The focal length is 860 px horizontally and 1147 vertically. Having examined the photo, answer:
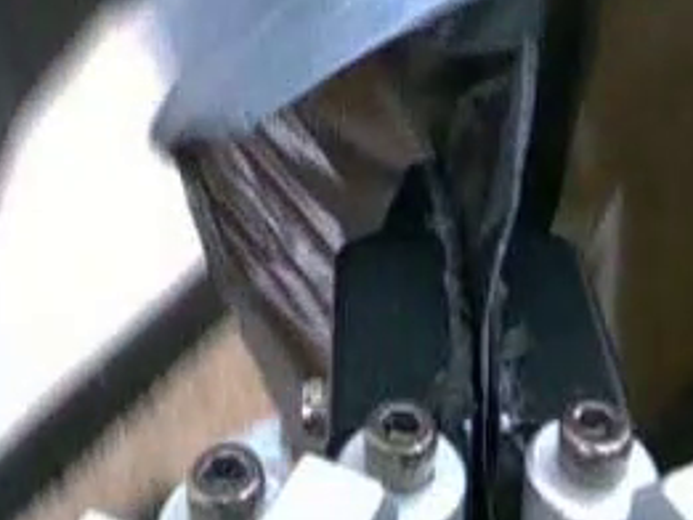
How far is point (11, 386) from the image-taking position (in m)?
0.487

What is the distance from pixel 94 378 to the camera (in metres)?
0.530

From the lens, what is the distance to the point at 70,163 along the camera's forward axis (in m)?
0.449

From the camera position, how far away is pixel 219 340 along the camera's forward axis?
0.582 meters

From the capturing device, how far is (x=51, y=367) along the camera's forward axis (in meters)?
0.504

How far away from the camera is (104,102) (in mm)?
450

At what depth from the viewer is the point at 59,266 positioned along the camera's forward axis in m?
0.476

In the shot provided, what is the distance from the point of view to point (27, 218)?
44.2 centimetres

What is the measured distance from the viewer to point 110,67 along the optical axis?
1.456ft
